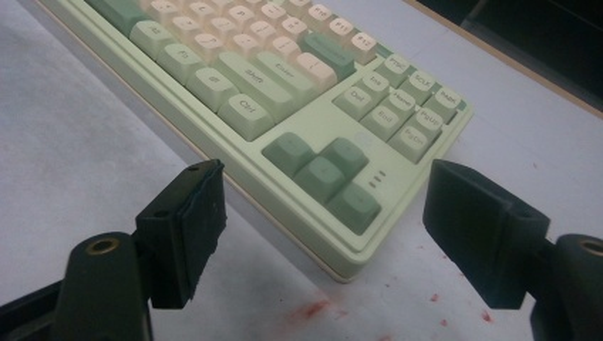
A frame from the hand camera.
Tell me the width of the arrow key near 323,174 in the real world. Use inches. 0.6 inches
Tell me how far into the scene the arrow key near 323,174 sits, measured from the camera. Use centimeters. 13.3 centimeters
